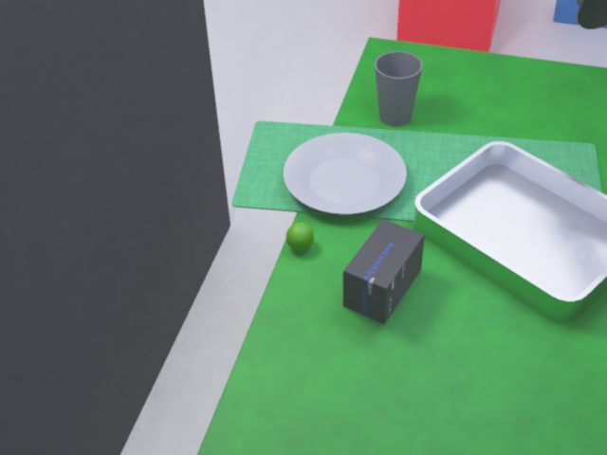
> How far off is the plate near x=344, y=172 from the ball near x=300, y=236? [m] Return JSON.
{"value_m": 0.19}
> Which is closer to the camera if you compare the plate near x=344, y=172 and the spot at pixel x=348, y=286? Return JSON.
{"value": "spot at pixel x=348, y=286"}
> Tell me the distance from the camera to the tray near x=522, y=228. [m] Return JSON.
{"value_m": 1.32}
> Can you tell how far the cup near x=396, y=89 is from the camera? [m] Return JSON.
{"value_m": 1.44}
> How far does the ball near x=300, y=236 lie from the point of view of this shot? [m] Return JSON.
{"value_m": 1.28}
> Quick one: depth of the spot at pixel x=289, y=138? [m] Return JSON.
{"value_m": 1.49}
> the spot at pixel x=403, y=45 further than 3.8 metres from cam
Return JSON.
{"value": false}
